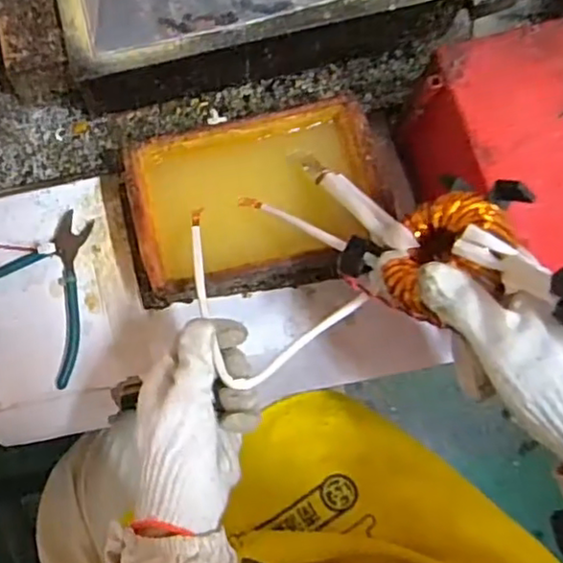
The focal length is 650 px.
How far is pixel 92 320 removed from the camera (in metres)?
0.55

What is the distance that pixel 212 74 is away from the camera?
22.22 inches

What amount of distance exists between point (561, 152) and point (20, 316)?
45.0cm

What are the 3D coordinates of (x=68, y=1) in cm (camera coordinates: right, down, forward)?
(-18.5, -24.0, 52.7)

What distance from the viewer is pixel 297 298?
0.57 meters

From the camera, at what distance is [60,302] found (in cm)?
55.7

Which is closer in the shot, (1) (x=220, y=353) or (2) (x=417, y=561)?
(1) (x=220, y=353)

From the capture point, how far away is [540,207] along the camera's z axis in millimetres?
487

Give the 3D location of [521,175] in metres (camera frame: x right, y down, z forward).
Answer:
(0.166, -0.077, 0.492)

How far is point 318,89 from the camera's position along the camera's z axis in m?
0.61

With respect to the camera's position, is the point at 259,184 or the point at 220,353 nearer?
the point at 220,353

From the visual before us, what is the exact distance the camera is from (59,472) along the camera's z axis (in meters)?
0.66

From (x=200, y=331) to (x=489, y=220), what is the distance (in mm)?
193

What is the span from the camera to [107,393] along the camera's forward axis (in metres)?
0.55

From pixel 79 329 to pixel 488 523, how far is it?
368mm

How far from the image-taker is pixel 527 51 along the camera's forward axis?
0.52 metres

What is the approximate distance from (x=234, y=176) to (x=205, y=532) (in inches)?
11.02

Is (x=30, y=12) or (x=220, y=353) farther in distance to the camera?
(x=30, y=12)

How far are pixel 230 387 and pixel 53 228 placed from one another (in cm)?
26.0

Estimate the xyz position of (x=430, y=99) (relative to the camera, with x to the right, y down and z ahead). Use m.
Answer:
(0.112, -0.144, 0.530)
